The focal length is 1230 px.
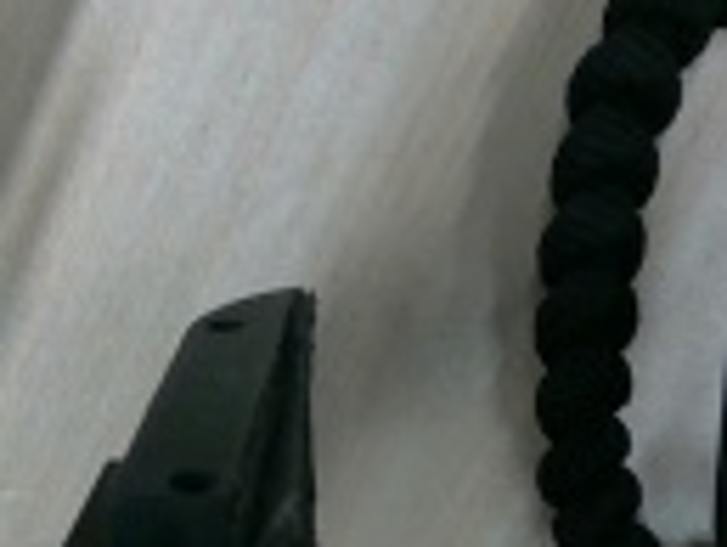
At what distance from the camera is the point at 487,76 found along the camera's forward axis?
0.12 meters

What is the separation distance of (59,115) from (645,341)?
64 millimetres

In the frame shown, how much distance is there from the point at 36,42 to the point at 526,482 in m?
0.07

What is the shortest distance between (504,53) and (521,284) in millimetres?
24

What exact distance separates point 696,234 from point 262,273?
0.146 feet

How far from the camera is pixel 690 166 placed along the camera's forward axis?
0.399 ft

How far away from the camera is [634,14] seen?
0.11 meters

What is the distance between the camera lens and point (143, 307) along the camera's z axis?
0.419 ft

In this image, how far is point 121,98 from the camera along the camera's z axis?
0.401 feet

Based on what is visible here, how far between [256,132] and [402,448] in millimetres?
37

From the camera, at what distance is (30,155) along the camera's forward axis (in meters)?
0.12

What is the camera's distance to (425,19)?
0.12 meters

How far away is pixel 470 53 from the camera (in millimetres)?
119

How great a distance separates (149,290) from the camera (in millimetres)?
127

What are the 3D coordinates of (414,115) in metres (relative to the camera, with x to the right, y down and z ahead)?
(0.005, -0.016, 0.121)

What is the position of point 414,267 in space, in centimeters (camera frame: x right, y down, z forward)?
(0.5, -0.1, 12.6)

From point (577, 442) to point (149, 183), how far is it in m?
0.05

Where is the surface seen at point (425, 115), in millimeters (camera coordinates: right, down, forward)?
(6, -16, 121)
